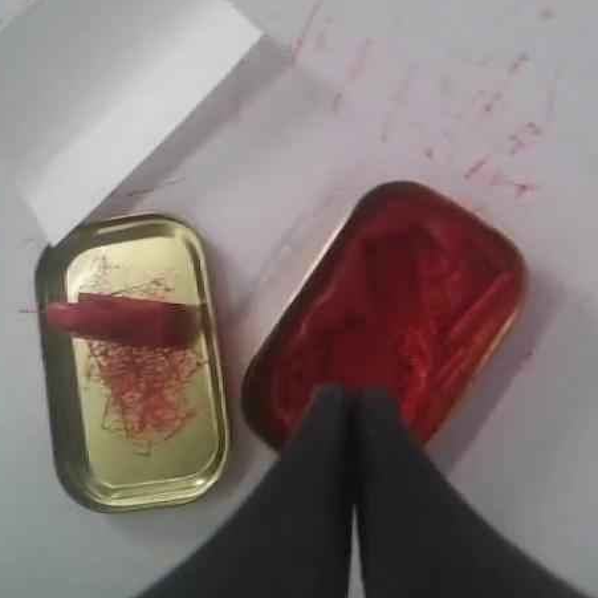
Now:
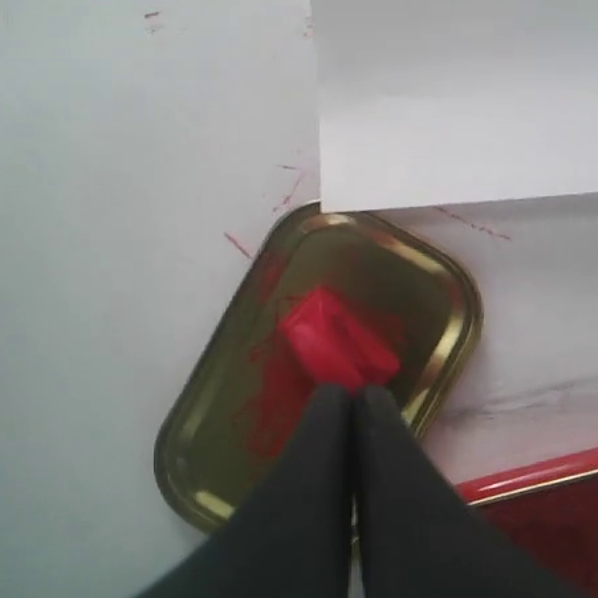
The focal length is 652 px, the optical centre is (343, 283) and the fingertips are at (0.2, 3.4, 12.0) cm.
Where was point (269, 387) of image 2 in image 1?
[110, 386]
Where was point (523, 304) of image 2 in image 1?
[222, 208]
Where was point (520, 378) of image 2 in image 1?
[257, 254]
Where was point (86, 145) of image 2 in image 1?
out of view
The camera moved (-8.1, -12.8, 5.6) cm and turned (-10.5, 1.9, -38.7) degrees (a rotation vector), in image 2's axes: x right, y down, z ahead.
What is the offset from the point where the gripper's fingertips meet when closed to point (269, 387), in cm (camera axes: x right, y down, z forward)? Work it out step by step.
Same point in image 1: (110, 386)
Lens distortion: small
Without the rotation = (110, 386) rotated by (10.5, -1.9, 38.7) degrees = (110, 96)
Disparity in y = 96 - 387 = -291 px
Pixels from centre = 96 - 283 = -187 px
Depth = (focal length × move down - pixels from centre × move ahead) / disparity = (652 × (-12.8) - (-187) × 5.6) / (-291) = (-8345.6 - (-1047.2)) / (-291) = -7298.4 / (-291) = 25.1 cm
Right of the camera = (x - centre x) × depth / focal length = (269 - 343) × 25.1 / 652 = -2.8 cm
Down from the camera = (y - centre y) × depth / focal length = (387 - 283) × 25.1 / 652 = 4.0 cm
Offset = (right, down, depth) - fingertips = (-2.8, 4.0, 25.1) - (0.2, 3.4, 12.0) = (-3.0, 0.6, 13.1) cm
If I closed now, would that point be between the fingertips? no
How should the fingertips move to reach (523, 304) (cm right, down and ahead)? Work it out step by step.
Same point in image 1: (222, 208)
Lens distortion: small
Without the rotation = (222, 208) rotated by (10.5, -1.9, 38.7) degrees = (313, 20)
Disparity in y = 20 - 304 = -284 px
Pixels from centre = 20 - 283 = -263 px
Depth = (focal length × move down - pixels from centre × move ahead) / disparity = (652 × (-12.8) - (-263) × 5.6) / (-284) = (-8345.6 - (-1472.8)) / (-284) = -6872.8 / (-284) = 24.2 cm
Right of the camera = (x - centre x) × depth / focal length = (523 - 343) × 24.2 / 652 = 6.7 cm
Down from the camera = (y - centre y) × depth / focal length = (304 - 283) × 24.2 / 652 = 0.8 cm
Offset = (right, down, depth) - fingertips = (6.7, 0.8, 24.2) - (0.2, 3.4, 12.0) = (6.5, -2.6, 12.2) cm
If I closed now, would that point be between the fingertips? no
